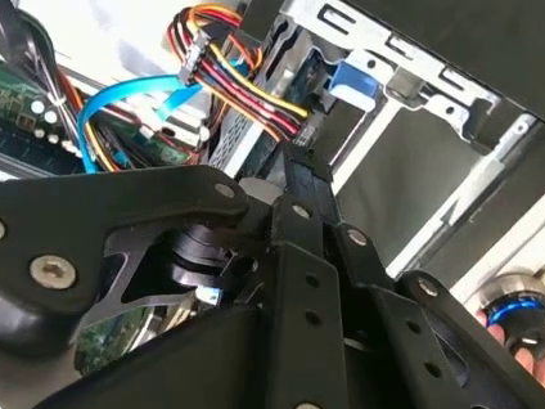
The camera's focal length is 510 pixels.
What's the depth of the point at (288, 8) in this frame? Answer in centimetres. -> Roughly 15 cm.
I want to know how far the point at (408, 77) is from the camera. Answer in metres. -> Looks like 0.19 m.
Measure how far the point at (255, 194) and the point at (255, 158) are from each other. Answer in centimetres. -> Best guess: 8 cm.
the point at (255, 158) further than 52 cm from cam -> No.
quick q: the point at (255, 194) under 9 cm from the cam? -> No.
